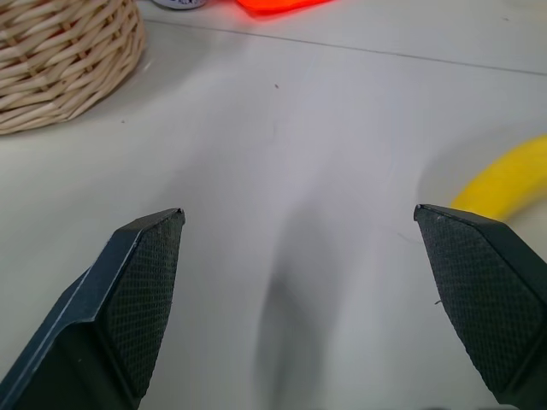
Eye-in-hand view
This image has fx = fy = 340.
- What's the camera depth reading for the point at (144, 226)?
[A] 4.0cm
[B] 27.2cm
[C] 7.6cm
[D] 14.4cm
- [C] 7.6cm
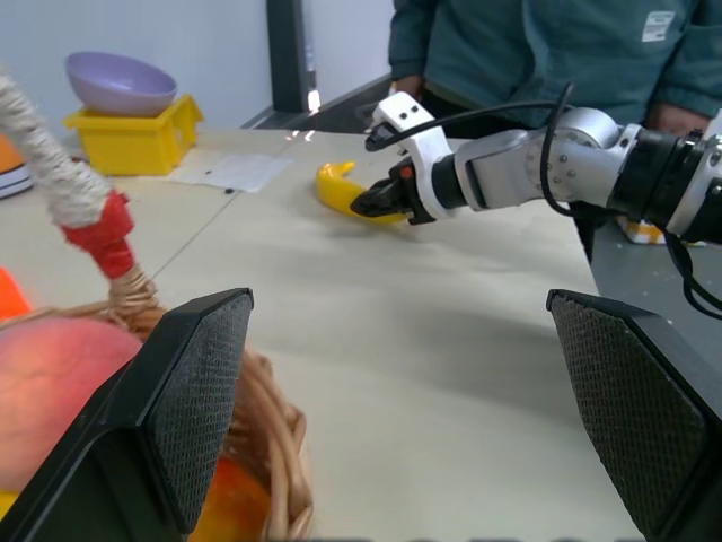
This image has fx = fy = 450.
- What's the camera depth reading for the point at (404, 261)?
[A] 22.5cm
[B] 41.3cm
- [B] 41.3cm
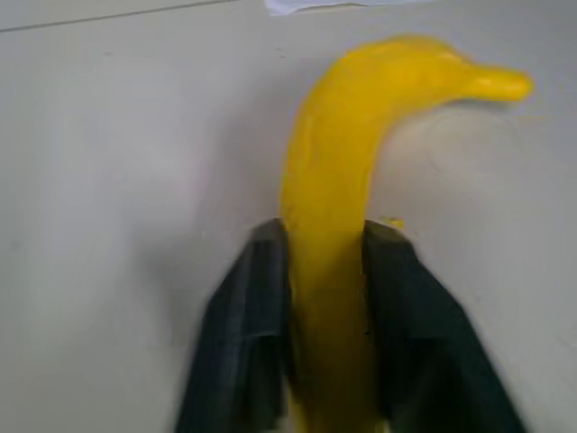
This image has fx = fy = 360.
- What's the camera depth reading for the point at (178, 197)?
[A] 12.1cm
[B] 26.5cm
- [A] 12.1cm
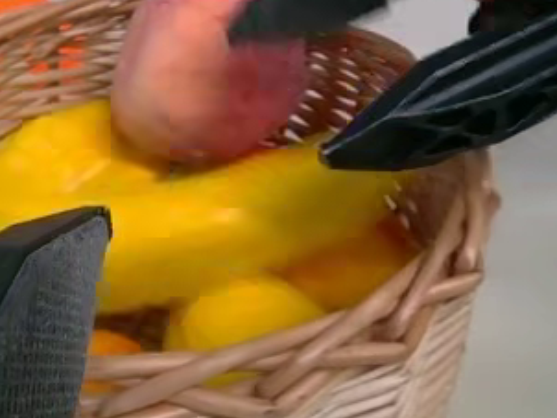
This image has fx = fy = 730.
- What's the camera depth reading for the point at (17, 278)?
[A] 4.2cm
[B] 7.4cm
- [B] 7.4cm
